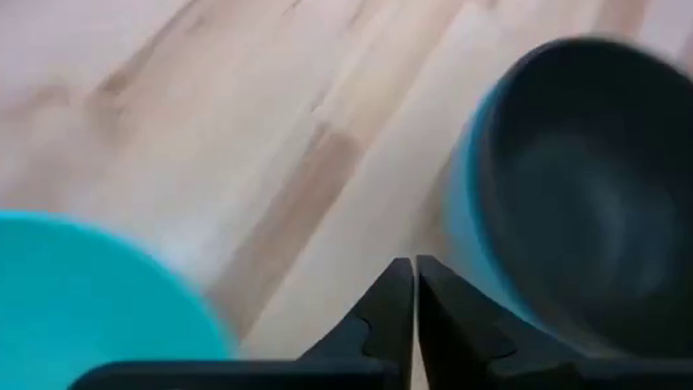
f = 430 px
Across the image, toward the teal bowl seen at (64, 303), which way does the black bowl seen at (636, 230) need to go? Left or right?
left
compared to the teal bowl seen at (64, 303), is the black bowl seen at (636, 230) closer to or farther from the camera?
farther
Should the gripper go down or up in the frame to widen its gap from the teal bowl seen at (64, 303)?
up
